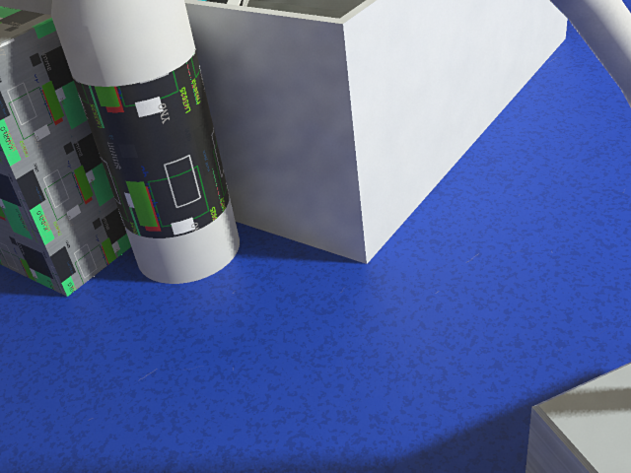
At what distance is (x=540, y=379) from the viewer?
0.398 meters

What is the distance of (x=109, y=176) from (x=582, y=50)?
49.1 centimetres

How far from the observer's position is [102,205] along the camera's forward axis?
1.666ft

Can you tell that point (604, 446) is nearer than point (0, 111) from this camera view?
Yes

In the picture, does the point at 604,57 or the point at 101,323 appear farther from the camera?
the point at 101,323

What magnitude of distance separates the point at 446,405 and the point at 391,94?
196mm

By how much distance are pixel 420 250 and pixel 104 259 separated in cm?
22.7

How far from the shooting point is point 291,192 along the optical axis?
0.497 meters

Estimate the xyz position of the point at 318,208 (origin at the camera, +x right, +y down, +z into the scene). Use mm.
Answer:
(2, -19, 490)

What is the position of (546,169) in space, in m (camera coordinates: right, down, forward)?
(0.179, -0.051, 0.559)

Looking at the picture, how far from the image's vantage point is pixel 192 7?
450 mm

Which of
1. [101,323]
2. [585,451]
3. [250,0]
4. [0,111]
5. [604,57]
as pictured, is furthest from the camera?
[250,0]

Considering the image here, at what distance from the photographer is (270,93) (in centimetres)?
45.4

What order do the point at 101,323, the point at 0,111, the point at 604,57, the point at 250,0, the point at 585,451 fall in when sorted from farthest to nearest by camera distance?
the point at 250,0
the point at 101,323
the point at 0,111
the point at 585,451
the point at 604,57

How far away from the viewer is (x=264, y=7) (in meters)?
0.914

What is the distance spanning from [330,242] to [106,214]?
0.160 meters

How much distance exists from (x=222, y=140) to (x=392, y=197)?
0.126m

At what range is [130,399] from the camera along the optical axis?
0.423m

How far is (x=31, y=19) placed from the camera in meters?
0.440

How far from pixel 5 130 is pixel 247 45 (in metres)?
0.153

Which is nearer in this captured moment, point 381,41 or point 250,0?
point 381,41

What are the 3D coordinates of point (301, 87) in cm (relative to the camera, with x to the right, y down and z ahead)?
(-0.9, -9.0, 43.6)

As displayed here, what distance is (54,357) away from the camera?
458mm
